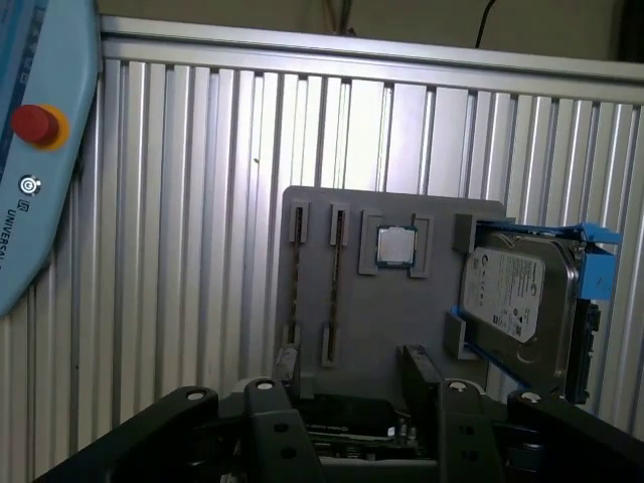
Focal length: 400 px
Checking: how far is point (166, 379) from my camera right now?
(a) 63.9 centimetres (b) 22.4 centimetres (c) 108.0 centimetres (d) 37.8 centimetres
(d)
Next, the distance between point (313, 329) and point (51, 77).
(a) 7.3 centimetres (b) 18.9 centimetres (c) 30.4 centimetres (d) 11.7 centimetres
(c)
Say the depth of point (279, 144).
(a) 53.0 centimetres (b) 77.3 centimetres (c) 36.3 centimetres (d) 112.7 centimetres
(c)
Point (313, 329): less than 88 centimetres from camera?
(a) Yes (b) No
(a)
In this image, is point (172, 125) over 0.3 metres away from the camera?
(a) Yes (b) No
(a)
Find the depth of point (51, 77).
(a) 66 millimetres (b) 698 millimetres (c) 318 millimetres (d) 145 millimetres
(c)
